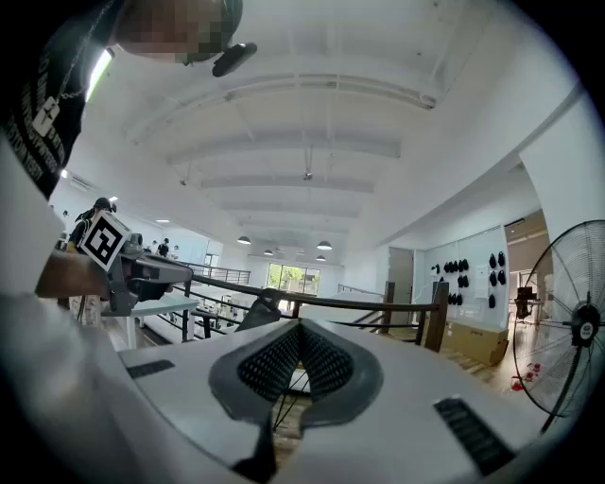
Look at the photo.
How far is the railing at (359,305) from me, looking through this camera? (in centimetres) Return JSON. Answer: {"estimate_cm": 125.8}
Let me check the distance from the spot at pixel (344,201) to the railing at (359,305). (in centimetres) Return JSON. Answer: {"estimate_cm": 375.4}
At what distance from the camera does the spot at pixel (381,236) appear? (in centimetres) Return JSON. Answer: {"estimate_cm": 294.6}
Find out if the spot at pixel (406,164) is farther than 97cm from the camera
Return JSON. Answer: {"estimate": true}
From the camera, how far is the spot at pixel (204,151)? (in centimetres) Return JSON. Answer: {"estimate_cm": 251.1}
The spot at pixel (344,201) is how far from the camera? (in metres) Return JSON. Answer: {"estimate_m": 4.340}
